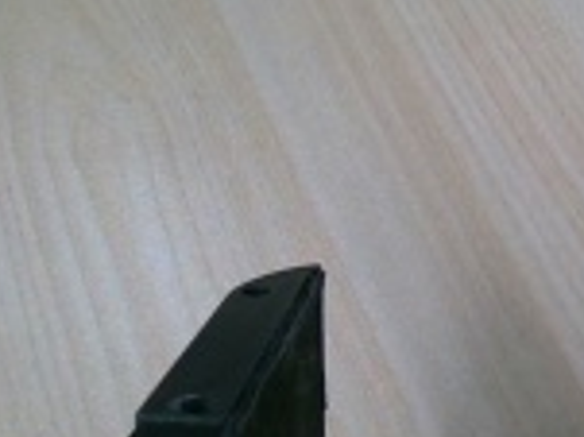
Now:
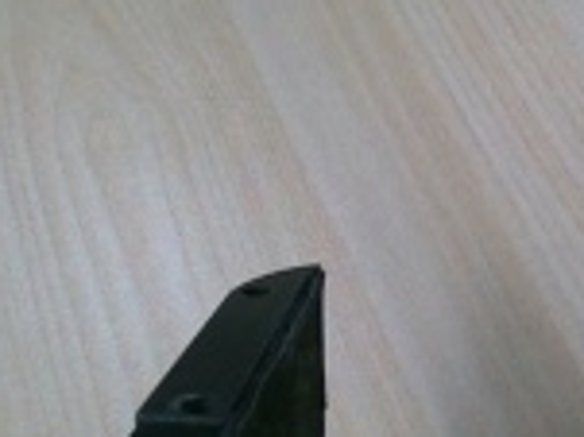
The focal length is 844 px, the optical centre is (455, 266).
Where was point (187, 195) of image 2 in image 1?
[176, 195]
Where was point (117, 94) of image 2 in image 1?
[105, 93]
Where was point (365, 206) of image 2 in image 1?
[356, 206]
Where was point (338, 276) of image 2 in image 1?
[331, 277]
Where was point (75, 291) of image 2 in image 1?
[63, 294]
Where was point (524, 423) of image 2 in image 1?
[517, 426]
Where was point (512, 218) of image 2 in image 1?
[505, 218]
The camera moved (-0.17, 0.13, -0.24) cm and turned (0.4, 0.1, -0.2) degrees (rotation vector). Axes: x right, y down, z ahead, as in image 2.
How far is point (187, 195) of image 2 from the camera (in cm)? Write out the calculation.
Same point in image 1: (176, 195)
Lens distortion: small
Without the rotation = (176, 195) rotated by (-0.4, -0.1, 0.2) degrees = (175, 200)
Parallax in x = 175 - 187 = -12 px
Pixels from centre = 175 - 455 = -280 px
Depth = (focal length · move right - pixels from centre · move ahead) / parallax = (844 · (-0.17) - (-280) · (-0.24)) / (-12) = (-143.48 - 67.2) / (-12) = -210.68 / (-12) = 17.6 cm
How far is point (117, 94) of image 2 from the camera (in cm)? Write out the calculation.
Same point in image 1: (105, 93)
Lens distortion: small
Without the rotation = (105, 93) rotated by (-0.4, -0.1, 0.2) degrees = (104, 98)
Parallax in x = 104 - 117 = -13 px
Pixels from centre = 104 - 455 = -351 px
Depth = (focal length · move right - pixels from centre · move ahead) / parallax = (844 · (-0.17) - (-351) · (-0.24)) / (-13) = (-143.48 - 84.24) / (-13) = -227.72 / (-13) = 17.5 cm
